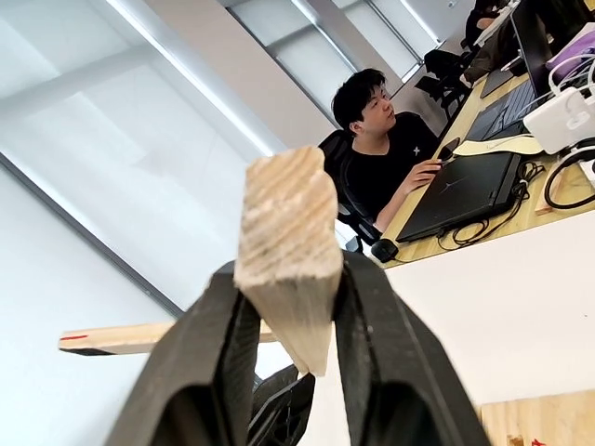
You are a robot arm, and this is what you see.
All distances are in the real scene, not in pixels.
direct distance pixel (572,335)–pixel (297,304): 349 mm
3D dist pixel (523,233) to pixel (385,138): 867 mm
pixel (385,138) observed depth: 1187 mm
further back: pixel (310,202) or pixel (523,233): Pixel (523,233)
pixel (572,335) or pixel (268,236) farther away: Pixel (572,335)
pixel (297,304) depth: 76 mm
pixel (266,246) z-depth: 71 mm
